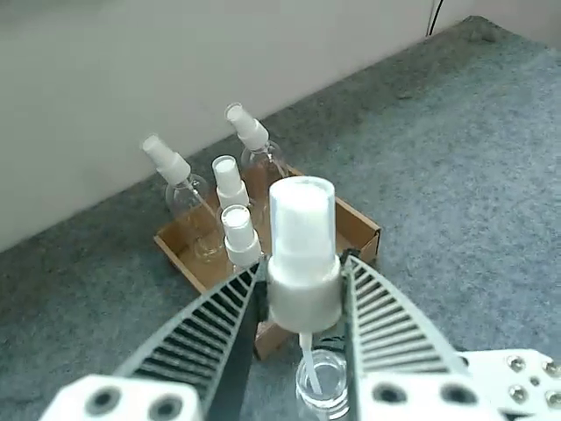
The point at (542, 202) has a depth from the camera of 40.3 cm.
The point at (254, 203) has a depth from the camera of 43.8 cm.
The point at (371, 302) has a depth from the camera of 10.5 cm.
